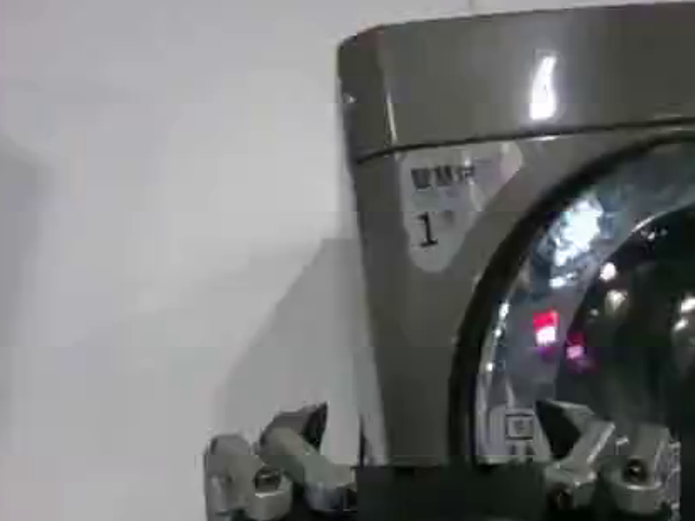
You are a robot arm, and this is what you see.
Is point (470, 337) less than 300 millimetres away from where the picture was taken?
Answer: No
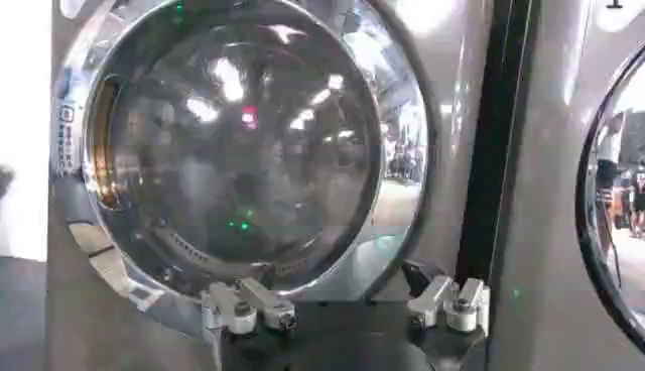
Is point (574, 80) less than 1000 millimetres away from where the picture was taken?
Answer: Yes
